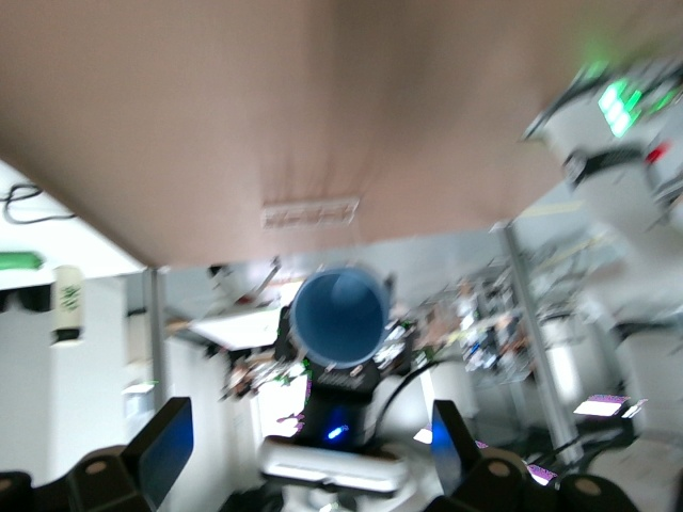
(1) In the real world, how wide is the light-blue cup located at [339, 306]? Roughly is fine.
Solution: 8 centimetres
